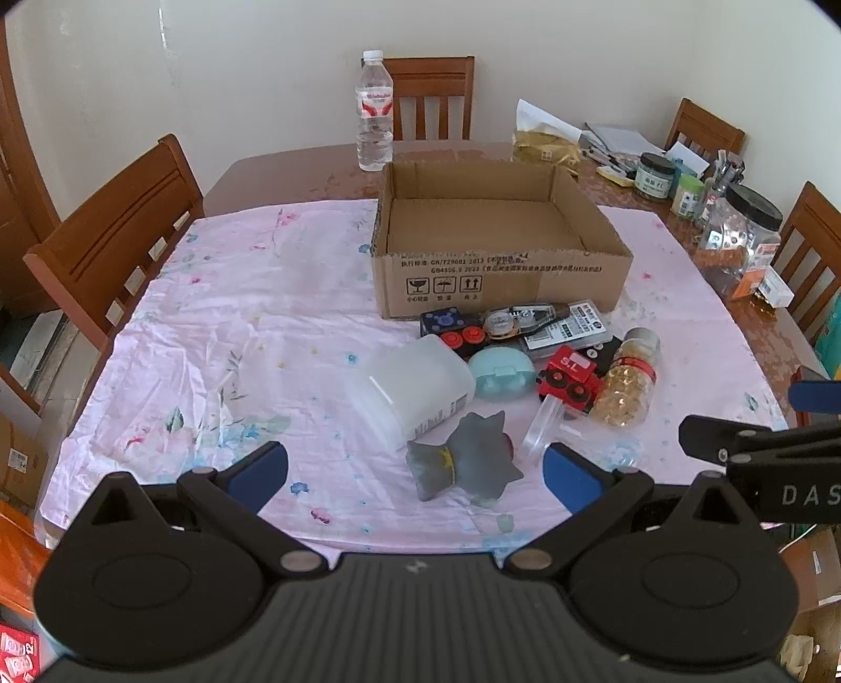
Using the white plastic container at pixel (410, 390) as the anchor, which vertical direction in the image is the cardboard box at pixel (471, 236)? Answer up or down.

up

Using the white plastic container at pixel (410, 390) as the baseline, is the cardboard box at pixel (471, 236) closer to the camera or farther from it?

farther

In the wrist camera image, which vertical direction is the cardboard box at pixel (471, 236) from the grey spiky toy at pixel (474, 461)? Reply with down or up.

up

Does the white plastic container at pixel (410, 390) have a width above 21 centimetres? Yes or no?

no

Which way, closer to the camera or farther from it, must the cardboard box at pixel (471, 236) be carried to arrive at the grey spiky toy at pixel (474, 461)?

closer

